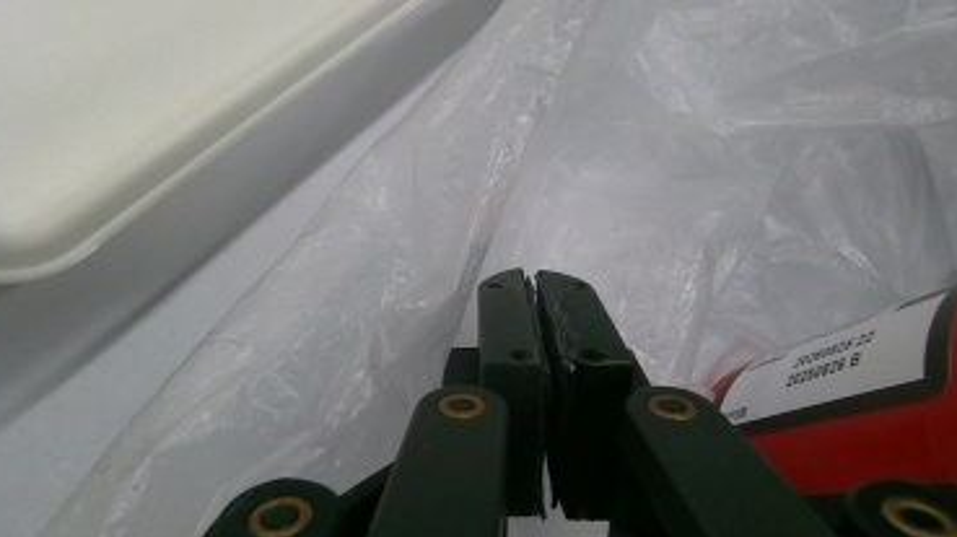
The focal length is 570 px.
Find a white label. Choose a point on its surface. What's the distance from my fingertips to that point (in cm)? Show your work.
Where the fingertips would meet: at (525, 321), depth ≈ 11.2 cm
White label: at (864, 359), depth ≈ 9.4 cm
Ahead = object depth − fingertip depth = 9.4 − 11.2 = -1.8 cm
Right of the fingertips ≈ 5.6 cm
Down from the fingertips ≈ 0.6 cm
Straight-line distance = √(ahead² + right² + down²) = √((-1.8)² + 5.6² + 0.6²) = 5.9 cm
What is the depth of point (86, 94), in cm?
11.5
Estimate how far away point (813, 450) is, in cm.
9.5
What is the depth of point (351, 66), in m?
0.136
